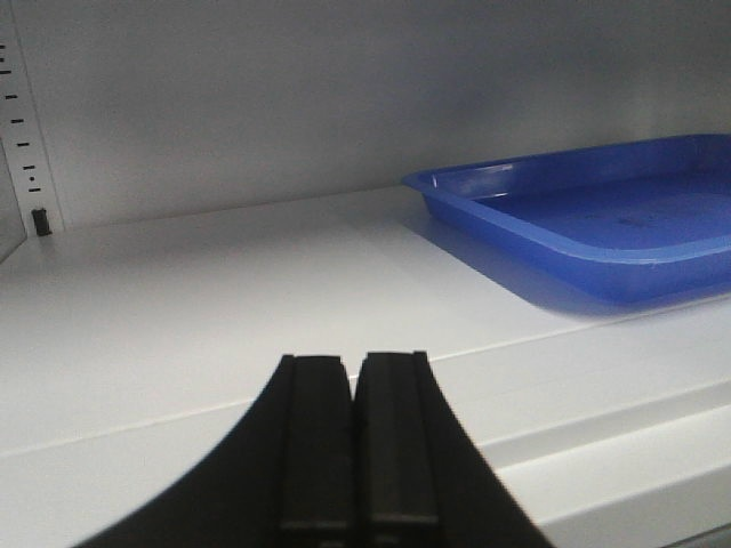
**Question:** depth from camera for the tray at (593, 217)
Roughly is fine.
**Answer:** 16 inches

**Question:** Estimate the camera's range to the surface at (641, 187). Roughly is fine.
**Answer:** 19 inches

**Question:** If I drew a straight line from the surface at (358, 287) to the tray at (593, 217), how long would it be? Roughly is fine.
**Answer:** 8 inches

**Question:** The surface at (358, 287) and the surface at (459, 371): which one is nearer to the camera?
**Answer:** the surface at (459, 371)

**Question:** What distance is the surface at (70, 46) from the camera at? Roughly is fine.
**Answer:** 19 inches

**Question:** Please determine how far apart the surface at (459, 371) and the surface at (675, 25) are. Roughly is fine.
**Answer:** 24 inches

